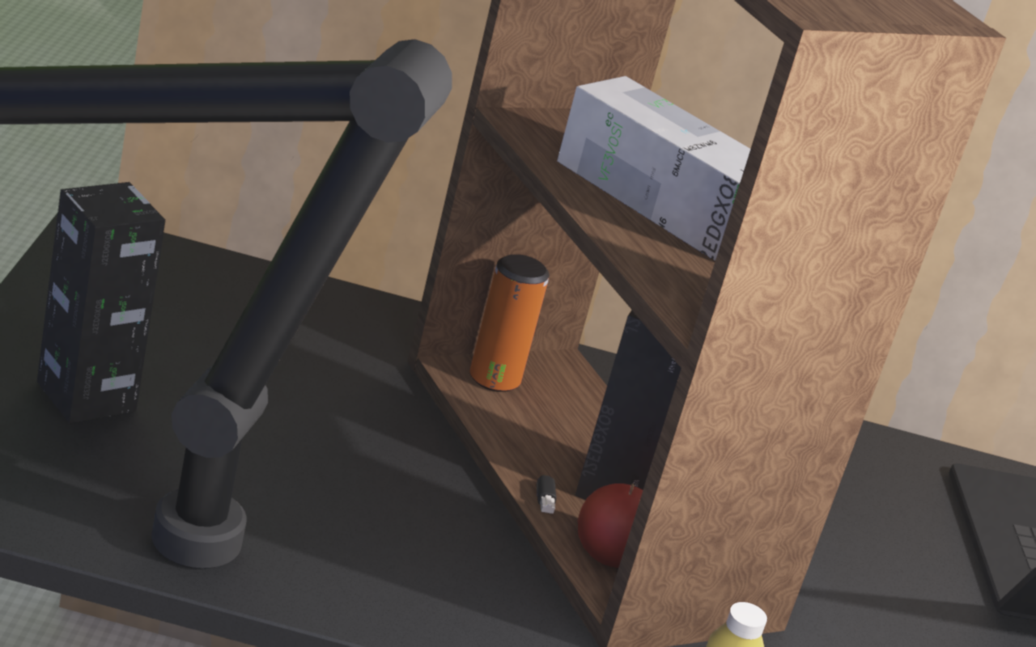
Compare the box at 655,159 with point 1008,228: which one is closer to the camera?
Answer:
box at 655,159
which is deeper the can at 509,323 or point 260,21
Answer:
point 260,21
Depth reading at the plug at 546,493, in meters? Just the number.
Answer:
1.82
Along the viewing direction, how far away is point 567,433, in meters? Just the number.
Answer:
1.94
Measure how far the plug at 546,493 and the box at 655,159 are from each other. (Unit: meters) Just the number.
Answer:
0.33
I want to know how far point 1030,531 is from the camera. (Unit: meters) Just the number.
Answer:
1.99
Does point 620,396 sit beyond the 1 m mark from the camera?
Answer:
Yes
